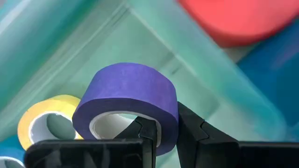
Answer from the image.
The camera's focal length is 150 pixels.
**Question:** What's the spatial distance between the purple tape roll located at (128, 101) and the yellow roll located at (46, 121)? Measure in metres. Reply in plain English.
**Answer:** Straight-line distance, the purple tape roll located at (128, 101) to the yellow roll located at (46, 121): 0.134 m.

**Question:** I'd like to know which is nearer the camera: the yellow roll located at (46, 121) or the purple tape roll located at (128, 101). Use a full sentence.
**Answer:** Weighing the yellow roll located at (46, 121) against the purple tape roll located at (128, 101) for camera distance, the nearer is the purple tape roll.

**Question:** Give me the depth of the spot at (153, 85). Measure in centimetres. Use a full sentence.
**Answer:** The z-distance from the camera to the spot at (153, 85) is 7.8 cm.

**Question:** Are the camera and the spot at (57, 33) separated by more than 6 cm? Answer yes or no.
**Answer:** yes

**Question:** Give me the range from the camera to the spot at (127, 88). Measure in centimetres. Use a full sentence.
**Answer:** The distance from the camera to the spot at (127, 88) is 7.1 cm.

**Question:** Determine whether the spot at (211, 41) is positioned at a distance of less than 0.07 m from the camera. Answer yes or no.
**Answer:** no

